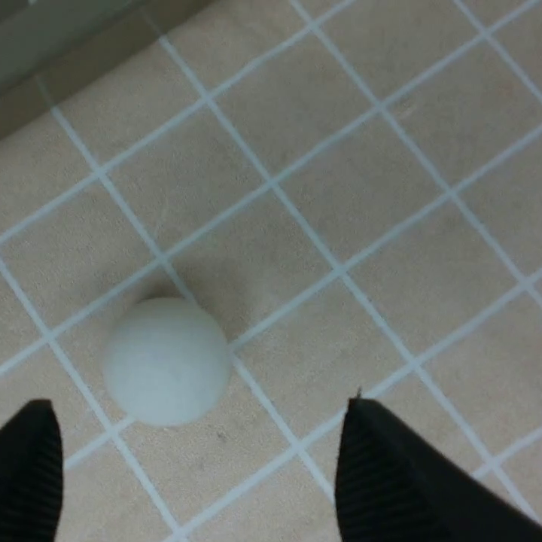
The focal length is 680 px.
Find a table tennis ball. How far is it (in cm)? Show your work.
Location: (167, 367)
Opposite edges: (118, 323), (216, 403)
Apparent span = sqrt((216 - 118)^2 + (403 - 323)^2) = 127 px
Physical span: about 3.7 cm
Distance = focal length * physical span / apparent span = 680 * 3.7 / 127 = 19.8 cm
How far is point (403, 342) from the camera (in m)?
0.23
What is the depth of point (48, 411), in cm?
10.8
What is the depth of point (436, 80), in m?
0.24
